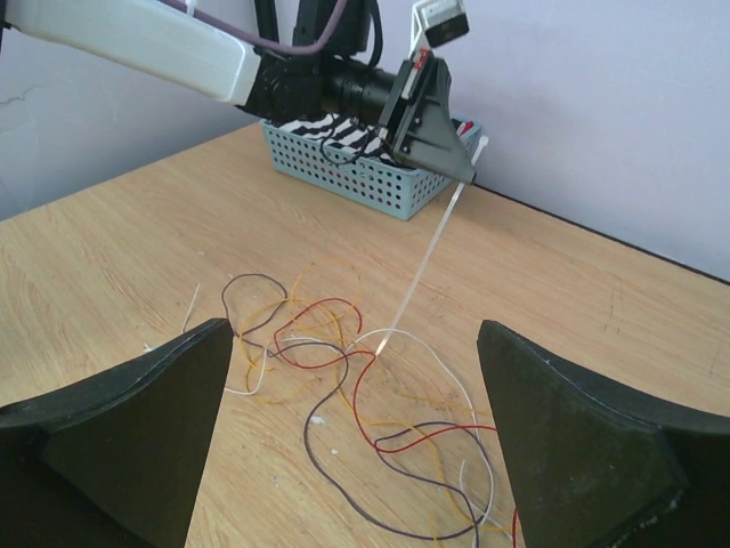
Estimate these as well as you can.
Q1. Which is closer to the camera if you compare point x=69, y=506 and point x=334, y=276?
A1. Point x=69, y=506.

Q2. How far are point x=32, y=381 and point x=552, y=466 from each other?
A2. 0.514 metres.

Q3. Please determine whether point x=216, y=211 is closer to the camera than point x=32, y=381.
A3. No.

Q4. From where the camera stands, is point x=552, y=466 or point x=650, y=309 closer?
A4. Point x=552, y=466.

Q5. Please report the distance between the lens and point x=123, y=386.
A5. 0.085 metres.

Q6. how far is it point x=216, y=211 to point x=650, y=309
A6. 0.589 metres.

